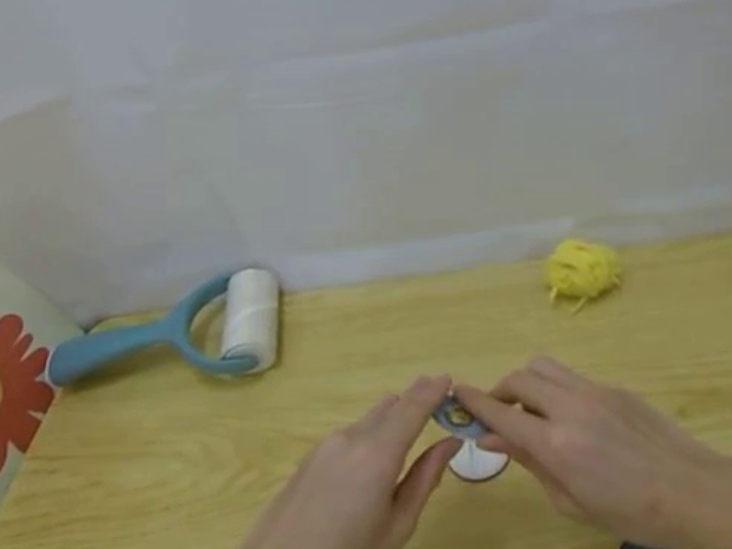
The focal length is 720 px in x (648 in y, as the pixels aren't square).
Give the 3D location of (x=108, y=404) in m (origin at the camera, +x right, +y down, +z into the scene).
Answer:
(-0.223, 0.122, 0.717)

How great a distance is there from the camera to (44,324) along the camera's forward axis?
2.411 ft

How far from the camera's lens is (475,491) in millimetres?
545

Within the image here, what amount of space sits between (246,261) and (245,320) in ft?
0.282

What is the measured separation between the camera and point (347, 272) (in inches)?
28.57

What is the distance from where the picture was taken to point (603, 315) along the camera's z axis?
621 millimetres

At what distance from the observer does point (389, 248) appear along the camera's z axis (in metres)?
0.703

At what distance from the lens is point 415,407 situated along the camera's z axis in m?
0.397

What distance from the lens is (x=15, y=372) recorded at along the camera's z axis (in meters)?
0.686

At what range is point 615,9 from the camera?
1.620 ft

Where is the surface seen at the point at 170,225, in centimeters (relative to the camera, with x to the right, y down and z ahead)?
(-17.6, -5.2, 70.1)

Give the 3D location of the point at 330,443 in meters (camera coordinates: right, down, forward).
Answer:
(-0.015, 0.089, 0.379)

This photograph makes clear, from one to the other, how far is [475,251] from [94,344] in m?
0.351

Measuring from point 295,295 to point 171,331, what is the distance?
117 mm

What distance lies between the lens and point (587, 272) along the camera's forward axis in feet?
2.025
